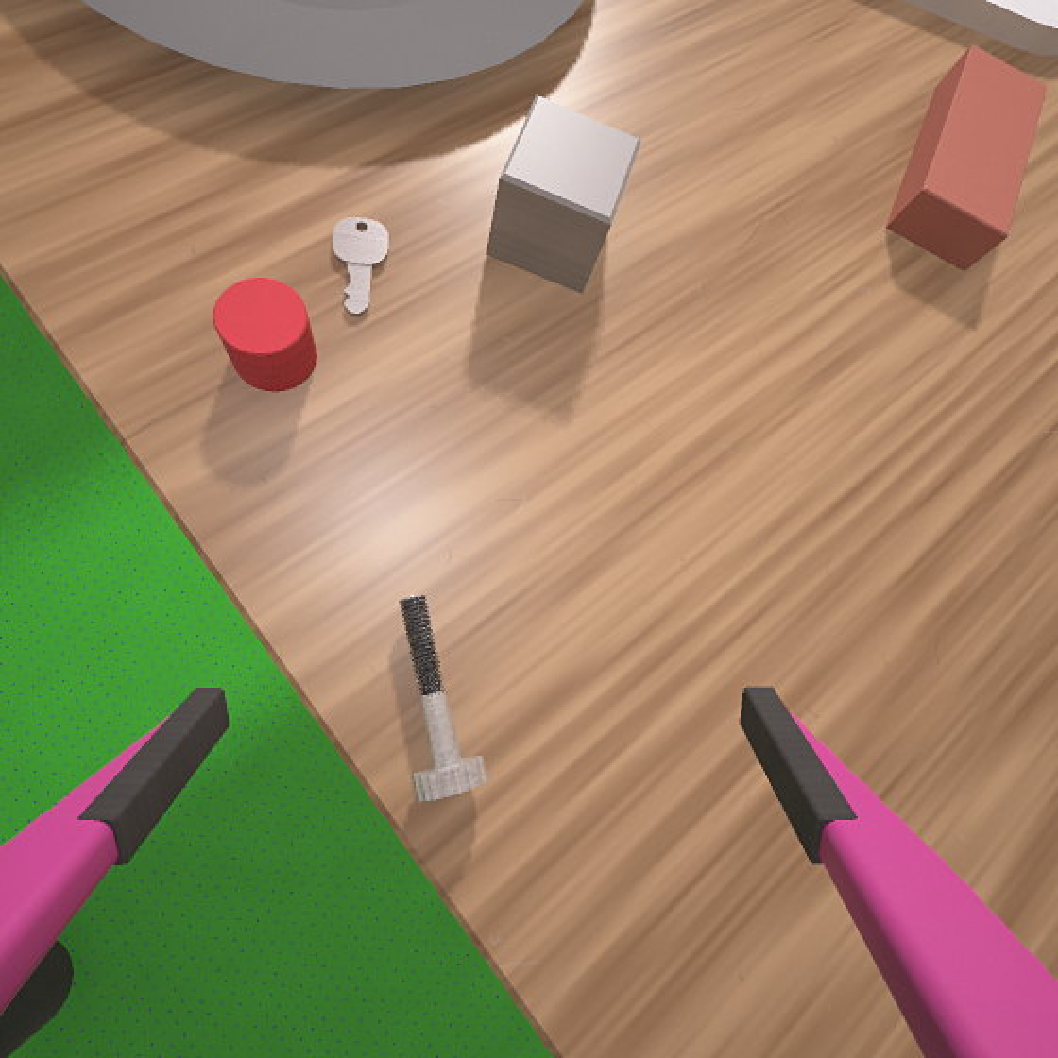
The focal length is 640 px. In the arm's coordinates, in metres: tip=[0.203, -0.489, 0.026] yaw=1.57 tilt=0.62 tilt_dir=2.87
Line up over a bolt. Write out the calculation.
Bolt: at (437, 715)
Where the gripper would land if lowered straight down: (462, 708)
Gap right in the picture ≈ -0.007 m
Gap up in the picture ≈ -0.002 m
Picture right, in the arm's axes = (cos(yaw), sin(yaw)) = (cos(1.57), sin(1.57)) = (0.001, 1.000)
Picture up, in the arm's axes = (-sin(yaw), cos(yaw)) = (-1.000, 0.001)
Move = gap right × picture right + gap up × picture up = -0.007 × (0.001, 1.000) + (-0.002) × (-1.000, 0.001) = (0.002, -0.007) m
Goal = tip + move = (0.203, -0.489) + (0.002, -0.007) = (0.205, -0.496) m
Length of the move = √(0.002² + (-0.007)²) = 0.007 m
Already lined up (within 0.02 m)? 0.007 < 0.02, so yes
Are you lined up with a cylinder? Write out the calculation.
Cylinder: at (267, 333)
Where the gripper would land if lowered straight down: (462, 708)
Gap right in the picture ≈ -0.059 m
Gap up in the picture ≈ 0.102 m
Picture right, in the arm's axes = (cos(yaw), sin(yaw)) = (cos(1.57), sin(1.57)) = (0.001, 1.000)
Picture up, in the arm's axes = (-sin(yaw), cos(yaw)) = (-1.000, 0.001)
Move = gap right × picture right + gap up × picture up = -0.059 × (0.001, 1.000) + 0.102 × (-1.000, 0.001) = (-0.102, -0.059) m
Goal = tip + move = (0.203, -0.489) + (-0.102, -0.059) = (0.101, -0.548) m
Length of the move = √((-0.102)² + (-0.059)²) = 0.118 m
Lined up (within 0.02 m)? 0.118 ≥ 0.02, so no
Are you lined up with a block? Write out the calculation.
Block: at (560, 193)
Where the gripper would land if lowered straight down: (462, 708)
Gap right in the picture ≈ 0.023 m
Gap up in the picture ≈ 0.151 m
Picture right, in the arm's axes = (cos(yaw), sin(yaw)) = (cos(1.57), sin(1.57)) = (0.001, 1.000)
Picture up, in the arm's axes = (-sin(yaw), cos(yaw)) = (-1.000, 0.001)
Move = gap right × picture right + gap up × picture up = 0.023 × (0.001, 1.000) + 0.151 × (-1.000, 0.001) = (-0.151, 0.023) m
Goal = tip + move = (0.203, -0.489) + (-0.151, 0.023) = (0.052, -0.466) m
Length of the move = √((-0.151)² + 0.023²) = 0.153 m
Lined up (within 0.02 m)? 0.153 ≥ 0.02, so no
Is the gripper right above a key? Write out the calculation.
Key: at (359, 257)
Where the gripper would land if lowered straight down: (462, 708)
Gap right in the picture ≈ -0.038 m
Gap up in the picture ≈ 0.146 m
Picture right, in the arm's axes = (cos(yaw), sin(yaw)) = (cos(1.57), sin(1.57)) = (0.001, 1.000)
Picture up, in the arm's axes = (-sin(yaw), cos(yaw)) = (-1.000, 0.001)
Move = gap right × picture right + gap up × picture up = -0.038 × (0.001, 1.000) + 0.146 × (-1.000, 0.001) = (-0.146, -0.038) m
Goal = tip + move = (0.203, -0.489) + (-0.146, -0.038) = (0.057, -0.527) m
Length of the move = √((-0.146)² + (-0.038)²) = 0.151 m
Lined up (within 0.02 m)? 0.151 ≥ 0.02, so no
